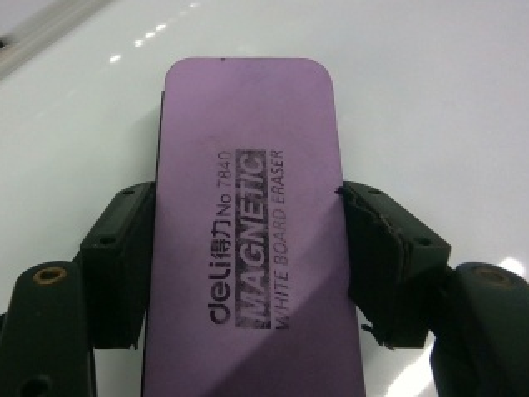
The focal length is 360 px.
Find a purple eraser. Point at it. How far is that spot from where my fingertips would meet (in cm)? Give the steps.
Where the fingertips would meet: at (243, 221), depth: about 11.4 cm
Purple eraser: at (253, 323), depth: about 7.7 cm
Ahead = object depth - fingertip depth = 7.7 - 11.4 = -3.7 cm
Right of the fingertips: about -0.1 cm
Down from the fingertips: about 1.9 cm
Straight-line distance = sqrt(ahead^2 + right^2 + down^2) = sqrt((-3.7)^2 + (-0.1)^2 + 1.9^2) = 4.2 cm
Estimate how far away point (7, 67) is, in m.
0.152
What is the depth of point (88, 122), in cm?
14.1
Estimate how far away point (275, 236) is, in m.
0.084
